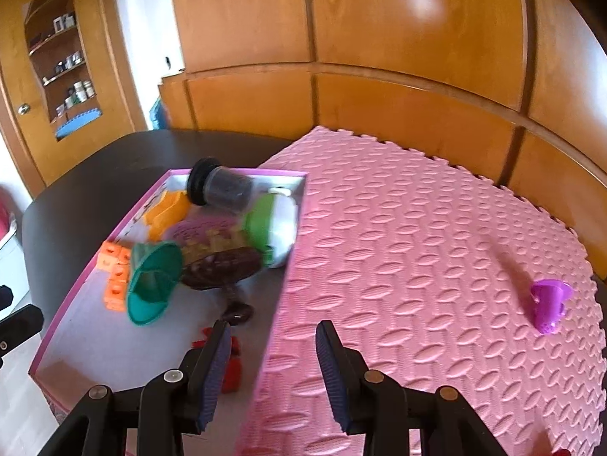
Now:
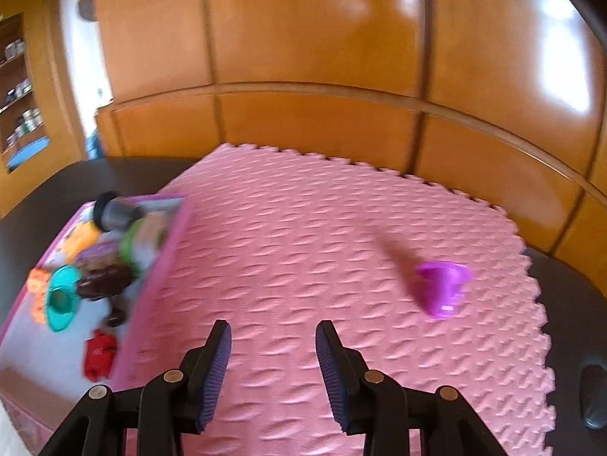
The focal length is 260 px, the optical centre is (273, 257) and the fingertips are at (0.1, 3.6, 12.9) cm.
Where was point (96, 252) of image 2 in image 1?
[211, 228]
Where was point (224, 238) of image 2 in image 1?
[353, 229]
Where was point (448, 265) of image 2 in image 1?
[558, 283]
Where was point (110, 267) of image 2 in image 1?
[240, 250]
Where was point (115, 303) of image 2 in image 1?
[234, 295]
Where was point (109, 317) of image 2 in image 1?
[230, 312]
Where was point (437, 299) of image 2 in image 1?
[548, 315]
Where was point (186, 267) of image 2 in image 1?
[315, 257]
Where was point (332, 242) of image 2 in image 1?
[456, 247]
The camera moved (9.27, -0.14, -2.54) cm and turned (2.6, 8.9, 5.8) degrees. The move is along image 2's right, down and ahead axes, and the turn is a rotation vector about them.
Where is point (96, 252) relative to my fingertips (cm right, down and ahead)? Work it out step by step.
In image 1: (211, 228)
Lens distortion: too large to triangulate
Depth ≈ 23.9 cm
Right of the camera ≈ -19.5 cm
Down from the camera ≈ -0.6 cm
From the fingertips = (right, down, depth) − fingertips = (-19.5, -0.6, 23.9) − (0.1, 3.6, 12.9) = (-19.6, -4.2, 11.0) cm
Between the fingers? no
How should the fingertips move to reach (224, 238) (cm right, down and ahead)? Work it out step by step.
In image 1: (353, 229)
Lens distortion: small
Corrected for the turn = (353, 229) rotated by (-2.6, -8.9, -5.8) degrees = (308, 236)
Disparity in x = 308 − 224 = 84 px
Pixels from centre = 308 − 273 = 35 px
Depth = (focal length × move right − pixels from centre × move ahead) / disparity = (260 × 9.27 − 35 × (-2.54)) / 84 = (2410.2 − (-88.9)) / 84 = 2499.1 / 84 = 29.8 cm
Right of the camera = (x − centre x) × depth / focal length = (224 − 273) × 29.8 / 260 = -5.6 cm
Down from the camera = (y − centre y) × depth / focal length = (238 − 257) × 29.8 / 260 = -2.2 cm
From the fingertips = (right, down, depth) − fingertips = (-5.6, -2.2, 29.8) − (0.1, 3.6, 12.9) = (-5.7, -5.8, 16.9) cm
Between the fingers? no
